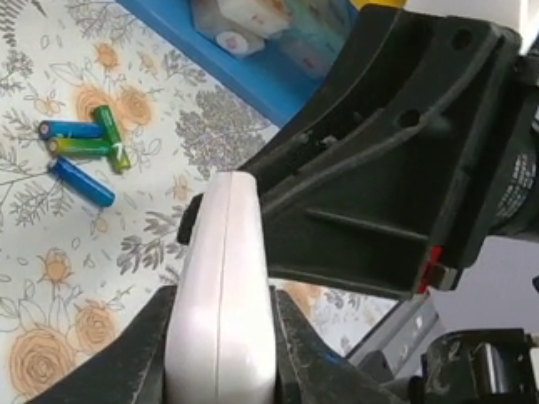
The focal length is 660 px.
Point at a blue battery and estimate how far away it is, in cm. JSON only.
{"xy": [64, 169], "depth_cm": 36.5}
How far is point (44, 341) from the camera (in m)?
0.321
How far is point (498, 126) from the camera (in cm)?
22.7
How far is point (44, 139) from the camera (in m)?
0.370
